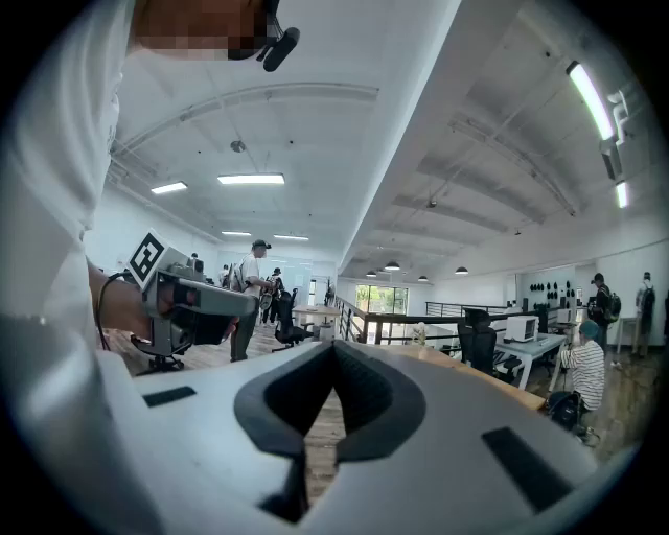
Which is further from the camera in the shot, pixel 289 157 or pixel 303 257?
pixel 303 257

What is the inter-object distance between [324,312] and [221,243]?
5.511m

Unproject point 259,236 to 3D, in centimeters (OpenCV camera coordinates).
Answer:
(-293.2, -112.6, 590.9)

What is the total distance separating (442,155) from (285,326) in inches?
154.88

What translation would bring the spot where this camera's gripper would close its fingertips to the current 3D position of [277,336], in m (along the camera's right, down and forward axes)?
(-0.879, 1.094, 2.196)

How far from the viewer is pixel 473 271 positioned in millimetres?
5176

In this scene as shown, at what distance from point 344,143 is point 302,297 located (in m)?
4.965

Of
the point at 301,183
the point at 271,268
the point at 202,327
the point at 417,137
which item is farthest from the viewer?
the point at 271,268

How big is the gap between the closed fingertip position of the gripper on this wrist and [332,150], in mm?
3212

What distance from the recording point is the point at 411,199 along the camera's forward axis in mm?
3715

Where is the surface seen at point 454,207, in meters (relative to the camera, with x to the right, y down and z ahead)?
(3.440, -1.639, 3.706)

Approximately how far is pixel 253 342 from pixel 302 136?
12.954ft

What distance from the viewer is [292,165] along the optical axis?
9.685 feet

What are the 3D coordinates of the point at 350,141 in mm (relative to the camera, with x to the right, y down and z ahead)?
(294, -2091, 2267)

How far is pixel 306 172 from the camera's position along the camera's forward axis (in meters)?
3.164

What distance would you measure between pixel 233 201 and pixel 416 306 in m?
8.191

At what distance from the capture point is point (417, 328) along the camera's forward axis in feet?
3.321

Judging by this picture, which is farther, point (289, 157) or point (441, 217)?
point (441, 217)

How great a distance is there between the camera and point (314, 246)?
606.8 centimetres

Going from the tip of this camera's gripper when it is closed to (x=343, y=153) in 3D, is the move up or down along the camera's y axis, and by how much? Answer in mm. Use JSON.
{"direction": "up", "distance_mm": 2102}

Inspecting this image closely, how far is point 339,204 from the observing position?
171.49 inches

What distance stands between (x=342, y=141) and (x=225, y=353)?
3985 millimetres

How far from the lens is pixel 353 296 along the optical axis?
621.4 cm

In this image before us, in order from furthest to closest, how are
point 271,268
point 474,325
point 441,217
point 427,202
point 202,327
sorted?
point 271,268
point 441,217
point 427,202
point 474,325
point 202,327

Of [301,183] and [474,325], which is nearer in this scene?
[474,325]

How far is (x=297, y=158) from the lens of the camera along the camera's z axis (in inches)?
107.64

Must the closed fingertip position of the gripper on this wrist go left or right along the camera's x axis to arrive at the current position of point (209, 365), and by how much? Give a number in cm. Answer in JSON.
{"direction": "left", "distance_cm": 164.4}
